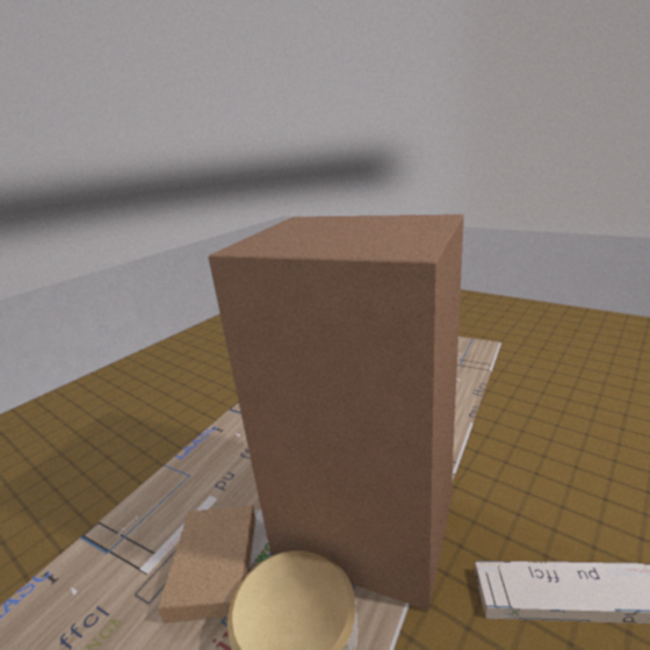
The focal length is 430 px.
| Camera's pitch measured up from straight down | 65 degrees |
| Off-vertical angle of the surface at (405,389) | 0 degrees |
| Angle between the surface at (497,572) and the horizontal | 0 degrees |
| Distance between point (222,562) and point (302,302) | 23.2 centimeters |
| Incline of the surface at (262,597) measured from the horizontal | 0 degrees |
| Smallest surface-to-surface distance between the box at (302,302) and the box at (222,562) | 1.7 centimeters |
